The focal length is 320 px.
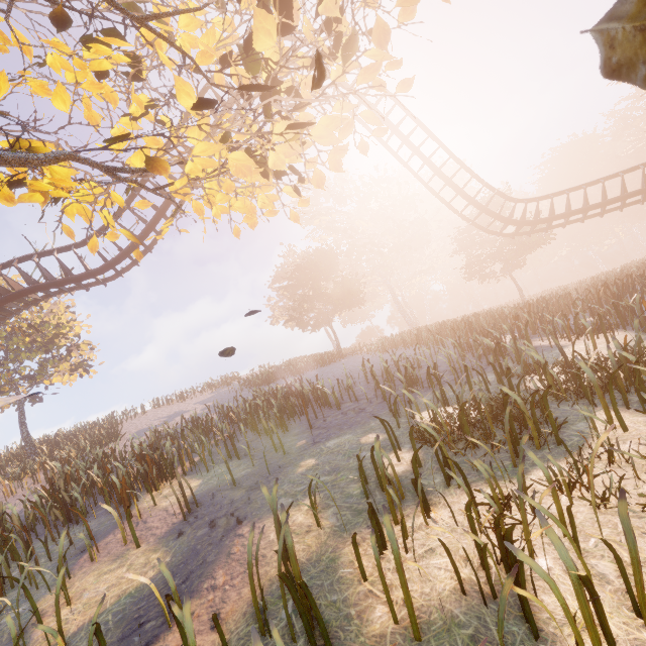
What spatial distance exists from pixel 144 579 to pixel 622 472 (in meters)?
5.75

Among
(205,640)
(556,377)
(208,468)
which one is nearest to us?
(205,640)

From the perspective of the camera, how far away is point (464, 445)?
17.6ft

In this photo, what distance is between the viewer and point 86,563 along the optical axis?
19.9 ft

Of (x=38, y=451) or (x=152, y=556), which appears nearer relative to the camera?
(x=152, y=556)

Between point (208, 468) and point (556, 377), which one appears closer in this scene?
point (556, 377)

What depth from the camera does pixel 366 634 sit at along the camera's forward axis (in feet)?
9.46

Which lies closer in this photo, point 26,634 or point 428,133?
point 26,634

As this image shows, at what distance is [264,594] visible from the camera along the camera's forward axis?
3.79 metres

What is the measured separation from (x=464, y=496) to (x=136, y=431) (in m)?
23.1

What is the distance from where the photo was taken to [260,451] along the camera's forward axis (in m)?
9.30

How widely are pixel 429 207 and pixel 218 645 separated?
65.2 m

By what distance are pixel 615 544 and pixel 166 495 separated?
898cm

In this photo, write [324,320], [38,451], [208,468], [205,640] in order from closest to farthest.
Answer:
[205,640], [208,468], [38,451], [324,320]

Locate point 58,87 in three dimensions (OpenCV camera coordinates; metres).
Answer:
(-4.79, -4.26, 5.84)

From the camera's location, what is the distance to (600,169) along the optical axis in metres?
61.0

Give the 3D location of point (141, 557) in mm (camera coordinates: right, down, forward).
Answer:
(-3142, 4070, 5602)

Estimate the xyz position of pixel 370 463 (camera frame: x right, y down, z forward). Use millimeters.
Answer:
(927, 2721, 6242)

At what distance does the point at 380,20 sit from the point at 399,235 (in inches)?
1447

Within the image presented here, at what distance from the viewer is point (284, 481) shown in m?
6.73

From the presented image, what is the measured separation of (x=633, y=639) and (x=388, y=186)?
43.6 meters

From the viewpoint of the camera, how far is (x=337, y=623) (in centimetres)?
309

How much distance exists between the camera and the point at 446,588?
121 inches
